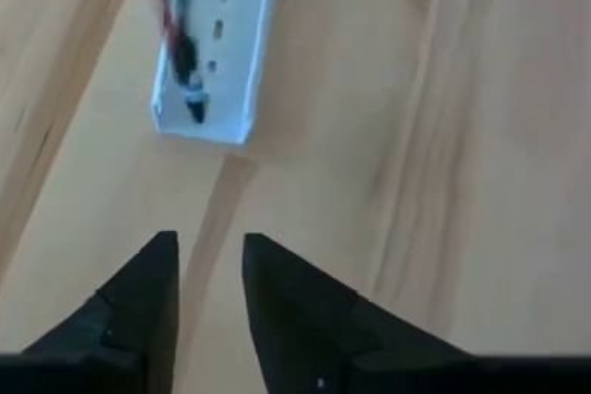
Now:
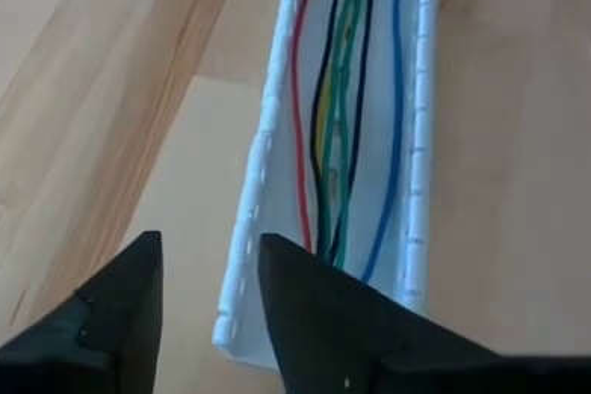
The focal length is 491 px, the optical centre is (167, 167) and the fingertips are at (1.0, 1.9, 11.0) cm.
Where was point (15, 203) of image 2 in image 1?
[10, 52]
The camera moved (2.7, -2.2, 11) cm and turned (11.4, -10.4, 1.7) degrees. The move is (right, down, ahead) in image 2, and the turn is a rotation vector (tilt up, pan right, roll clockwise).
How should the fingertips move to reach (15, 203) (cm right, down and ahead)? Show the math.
In image 1: (10, 52)
Lens distortion: small
With the camera's turn undone = (10, 52) rotated by (-11.4, 10.4, -1.7) degrees = (105, 158)
Parallax in x = 105 - 15 = 90 px
Pixels from centre = 105 - 167 = -62 px
Depth = (focal length × move right - pixels from centre × move ahead) / parallax = (491 × 2.7 - (-62) × 11) / 90 = (1325.7 - (-682)) / 90 = 2007.7 / 90 = 22.3 cm
Right of the camera = (x - centre x) × depth / focal length = (15 - 167) × 22.3 / 491 = -6.9 cm
Down from the camera = (y - centre y) × depth / focal length = (203 - 167) × 22.3 / 491 = 1.6 cm
From the fingertips = (right, down, depth) - fingertips = (-6.9, 1.6, 22.3) - (1.0, 1.9, 11.0) = (-7.9, -0.3, 11.3) cm
Is that point where the fingertips would close? no
